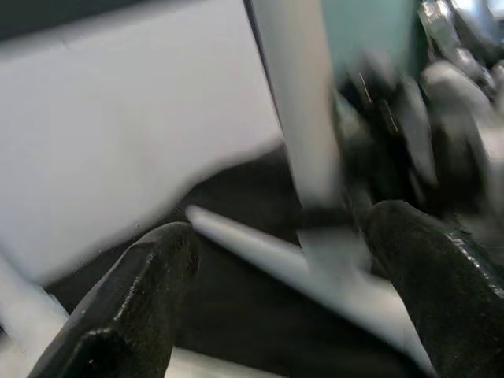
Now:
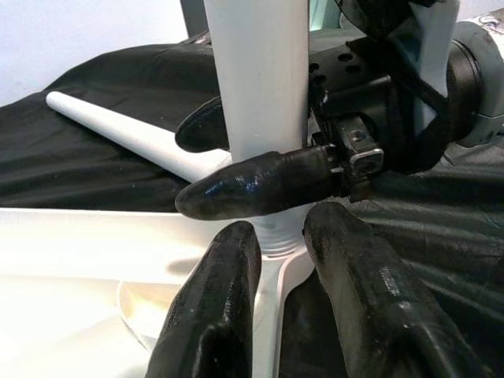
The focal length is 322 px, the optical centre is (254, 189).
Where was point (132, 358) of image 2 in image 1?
out of view
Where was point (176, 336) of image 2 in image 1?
on the gripper
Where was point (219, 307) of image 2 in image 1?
on the gripper
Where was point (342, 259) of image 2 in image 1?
on the gripper
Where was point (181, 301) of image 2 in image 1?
on the gripper
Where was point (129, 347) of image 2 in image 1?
out of view
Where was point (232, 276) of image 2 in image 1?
on the gripper
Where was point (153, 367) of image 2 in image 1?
on the gripper
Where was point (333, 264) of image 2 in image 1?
on the gripper
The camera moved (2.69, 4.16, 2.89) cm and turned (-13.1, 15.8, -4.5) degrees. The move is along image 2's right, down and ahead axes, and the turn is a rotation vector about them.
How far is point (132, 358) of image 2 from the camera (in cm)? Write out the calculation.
Same point in image 1: out of view, so can't triangulate
Depth by eye ≈ 16.9 cm
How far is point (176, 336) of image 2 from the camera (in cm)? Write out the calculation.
Same point in image 1: it moves with the camera, so can't triangulate
Depth by eye ≈ 5.8 cm
